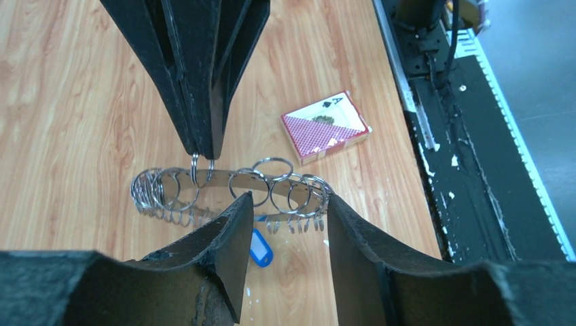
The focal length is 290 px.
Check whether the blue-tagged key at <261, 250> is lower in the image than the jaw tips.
Yes.
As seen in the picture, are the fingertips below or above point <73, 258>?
The fingertips appear above point <73, 258> in the picture.
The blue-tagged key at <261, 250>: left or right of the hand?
With respect to the fingers, the blue-tagged key at <261, 250> is located on the left.
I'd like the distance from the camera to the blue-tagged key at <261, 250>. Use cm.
The image puts the blue-tagged key at <261, 250> at a depth of 31.2 cm.
